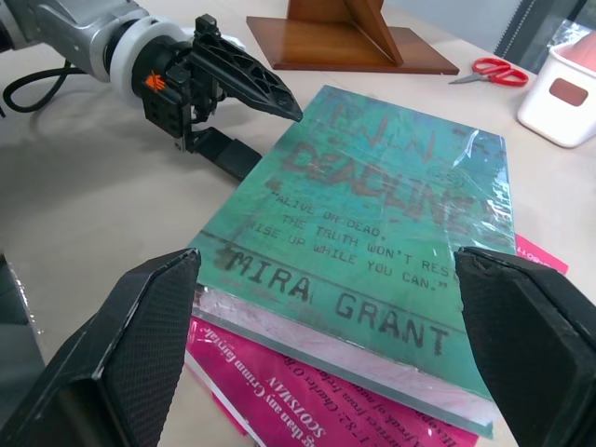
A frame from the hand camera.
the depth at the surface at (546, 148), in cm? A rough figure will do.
41
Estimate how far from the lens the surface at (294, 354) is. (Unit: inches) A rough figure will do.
7
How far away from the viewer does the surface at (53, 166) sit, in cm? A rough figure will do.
27
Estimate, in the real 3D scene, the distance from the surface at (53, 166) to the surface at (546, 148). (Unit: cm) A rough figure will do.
49
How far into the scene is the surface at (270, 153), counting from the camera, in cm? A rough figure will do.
23
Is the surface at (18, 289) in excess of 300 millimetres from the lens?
no
